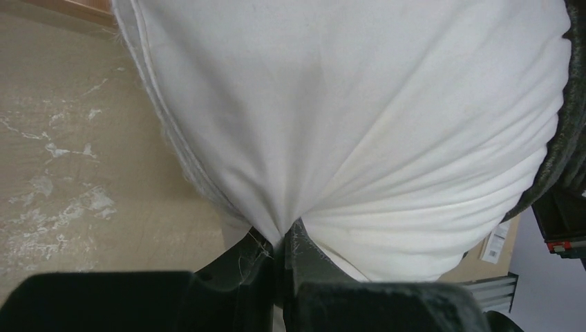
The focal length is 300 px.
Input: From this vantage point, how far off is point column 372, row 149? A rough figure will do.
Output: Estimated at 14 centimetres.
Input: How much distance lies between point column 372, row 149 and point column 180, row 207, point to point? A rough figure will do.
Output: They're about 27 centimetres apart.
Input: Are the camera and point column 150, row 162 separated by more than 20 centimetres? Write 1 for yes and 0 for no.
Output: 1
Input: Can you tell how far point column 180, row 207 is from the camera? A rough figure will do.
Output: That's 34 centimetres.
